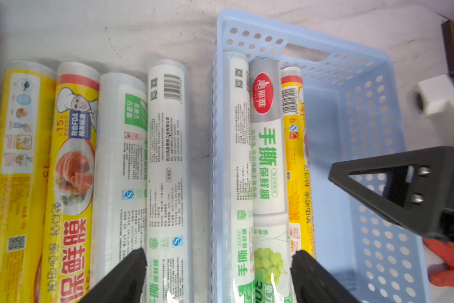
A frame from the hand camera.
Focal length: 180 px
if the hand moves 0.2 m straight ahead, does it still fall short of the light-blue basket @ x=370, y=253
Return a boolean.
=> False
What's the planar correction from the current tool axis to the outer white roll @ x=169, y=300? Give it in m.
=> You'd move 0.049 m left and 0.100 m down.
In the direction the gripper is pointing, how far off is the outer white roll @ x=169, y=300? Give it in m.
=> The outer white roll @ x=169, y=300: 0.032 m.
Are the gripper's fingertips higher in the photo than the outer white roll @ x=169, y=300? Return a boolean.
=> True.
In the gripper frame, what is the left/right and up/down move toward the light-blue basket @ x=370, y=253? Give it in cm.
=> You'd move 21.6 cm right and 14.5 cm down.
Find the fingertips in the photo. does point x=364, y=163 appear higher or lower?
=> In the photo, point x=364, y=163 appears higher than the fingertips.
